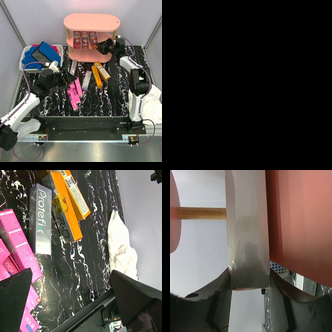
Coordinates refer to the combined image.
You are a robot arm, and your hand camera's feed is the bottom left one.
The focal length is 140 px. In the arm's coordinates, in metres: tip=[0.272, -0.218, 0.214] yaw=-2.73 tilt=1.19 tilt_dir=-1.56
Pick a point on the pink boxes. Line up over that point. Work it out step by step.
Pink boxes: at (14, 239)
Spot straight below the gripper: (5, 274)
Gap right in the picture ≈ -0.003 m
Gap up in the picture ≈ 0.069 m
Picture right, in the arm's axes = (cos(yaw), sin(yaw)) = (cos(-2.73), sin(-2.73)) = (-0.916, -0.400)
Picture up, in the arm's axes = (-sin(yaw), cos(yaw)) = (0.400, -0.916)
Move = gap right × picture right + gap up × picture up = -0.003 × (-0.916, -0.400) + 0.069 × (0.400, -0.916) = (0.030, -0.062) m
New position = tip + move = (0.272, -0.218) + (0.030, -0.062) = (0.302, -0.280) m
Length of the move = √(0.030² + (-0.062)²) = 0.069 m
Lined up before the move (within 0.02 m)? 0.069 ≥ 0.02, so no
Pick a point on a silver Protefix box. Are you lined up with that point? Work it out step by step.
Silver Protefix box: at (40, 219)
Spot straight below the gripper: (5, 274)
Gap right in the picture ≈ 0.051 m
Gap up in the picture ≈ 0.130 m
Picture right, in the arm's axes = (cos(yaw), sin(yaw)) = (cos(-2.73), sin(-2.73)) = (-0.916, -0.400)
Picture up, in the arm's axes = (-sin(yaw), cos(yaw)) = (0.400, -0.916)
Move = gap right × picture right + gap up × picture up = 0.051 × (-0.916, -0.400) + 0.130 × (0.400, -0.916) = (0.005, -0.139) m
New position = tip + move = (0.272, -0.218) + (0.005, -0.139) = (0.277, -0.357) m
Length of the move = √(0.005² + (-0.139)²) = 0.139 m
Lined up (within 0.02 m)? 0.139 ≥ 0.02, so no
